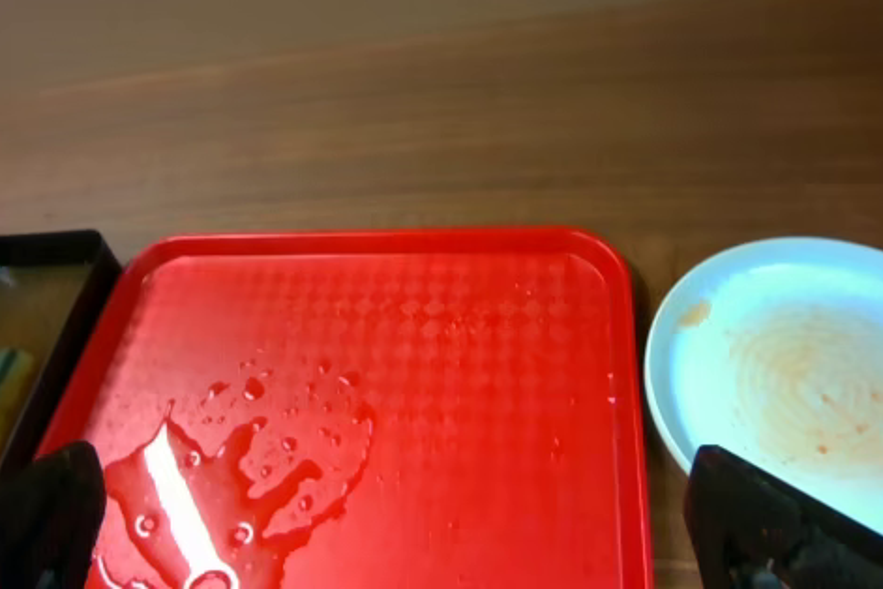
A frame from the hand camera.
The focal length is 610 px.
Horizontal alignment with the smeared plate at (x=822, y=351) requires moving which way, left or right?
right
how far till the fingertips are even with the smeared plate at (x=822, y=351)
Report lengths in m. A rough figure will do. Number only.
0.23
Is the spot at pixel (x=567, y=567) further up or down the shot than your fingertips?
down
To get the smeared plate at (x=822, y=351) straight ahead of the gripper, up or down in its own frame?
down
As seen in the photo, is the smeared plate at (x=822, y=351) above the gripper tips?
yes
